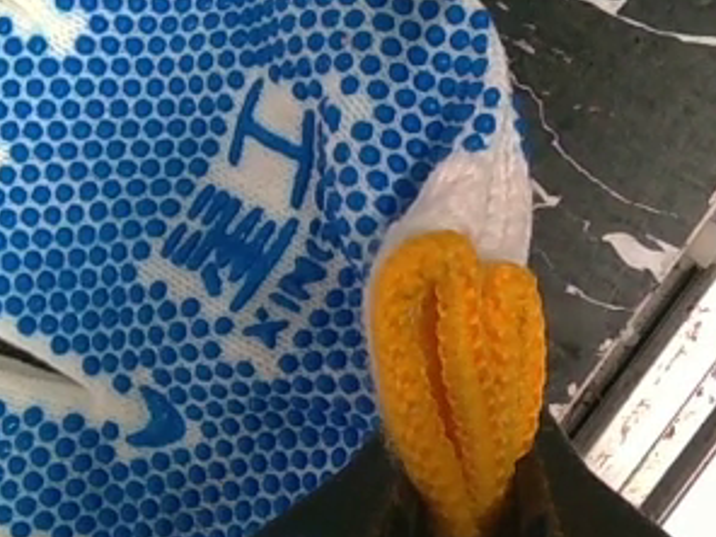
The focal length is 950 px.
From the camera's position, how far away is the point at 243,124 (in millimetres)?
170

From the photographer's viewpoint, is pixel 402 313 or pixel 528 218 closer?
pixel 402 313

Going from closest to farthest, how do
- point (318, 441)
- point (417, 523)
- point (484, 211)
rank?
1. point (417, 523)
2. point (484, 211)
3. point (318, 441)

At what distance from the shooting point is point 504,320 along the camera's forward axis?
107 mm

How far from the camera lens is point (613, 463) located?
169 millimetres

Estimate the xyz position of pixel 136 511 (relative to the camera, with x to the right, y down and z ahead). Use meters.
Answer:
(-0.039, 0.043, 0.174)

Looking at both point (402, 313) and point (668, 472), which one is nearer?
point (402, 313)

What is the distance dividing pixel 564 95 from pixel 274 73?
0.172 feet

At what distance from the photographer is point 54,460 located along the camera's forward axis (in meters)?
0.175

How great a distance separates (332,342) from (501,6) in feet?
0.226

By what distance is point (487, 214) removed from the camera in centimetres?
12.6

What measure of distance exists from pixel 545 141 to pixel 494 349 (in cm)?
7.7

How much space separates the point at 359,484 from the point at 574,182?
0.088 meters

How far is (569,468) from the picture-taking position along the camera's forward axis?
107 mm

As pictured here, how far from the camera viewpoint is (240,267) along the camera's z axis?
0.559 feet

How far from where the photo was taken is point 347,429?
16.4cm

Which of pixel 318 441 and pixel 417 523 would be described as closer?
pixel 417 523

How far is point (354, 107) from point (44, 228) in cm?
6.1

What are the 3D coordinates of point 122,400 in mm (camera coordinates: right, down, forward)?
(-41, 24, 174)

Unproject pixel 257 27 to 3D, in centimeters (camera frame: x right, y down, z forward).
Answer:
(-1.7, -4.1, 16.8)

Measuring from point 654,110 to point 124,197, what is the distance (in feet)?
0.317

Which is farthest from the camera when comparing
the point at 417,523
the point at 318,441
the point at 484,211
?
the point at 318,441

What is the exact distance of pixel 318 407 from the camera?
167 millimetres
